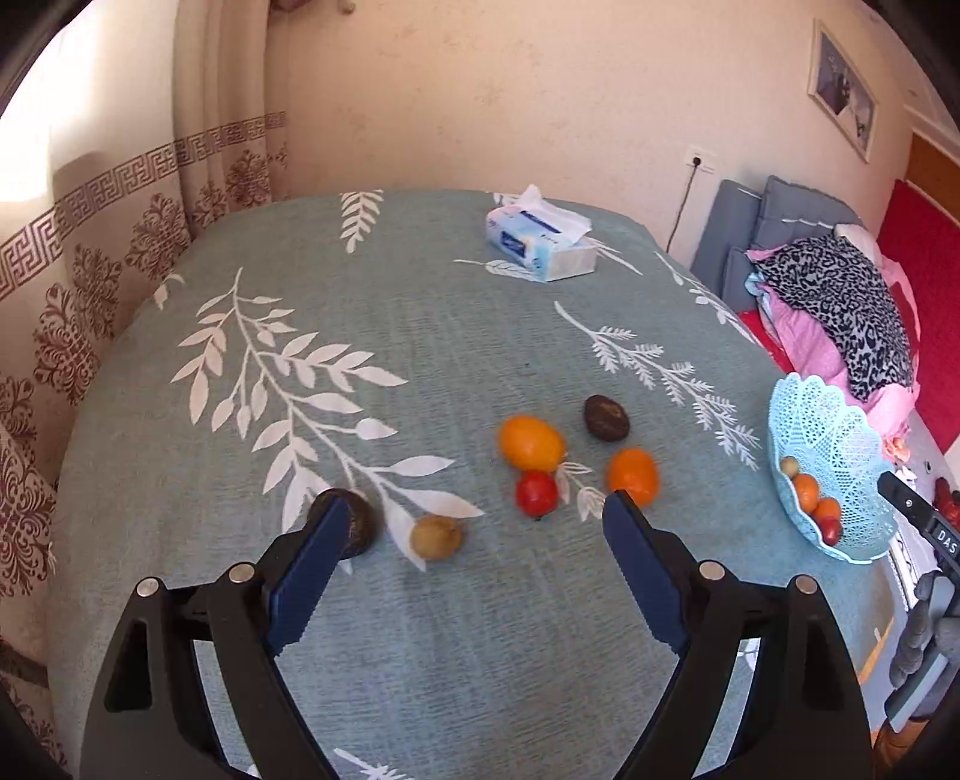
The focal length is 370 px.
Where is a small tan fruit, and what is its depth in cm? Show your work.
Pixel: (436, 537)
Endpoints: (409, 538), (464, 538)
Size in the image = 464 - 409 = 55 px
True size: about 3.0 cm
Depth = focal length * true size / size in the image = 370 * 3.0 / 55 = 20.2 cm
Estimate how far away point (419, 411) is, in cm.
27.3
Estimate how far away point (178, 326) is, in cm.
28.3
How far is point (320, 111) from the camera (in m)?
0.781
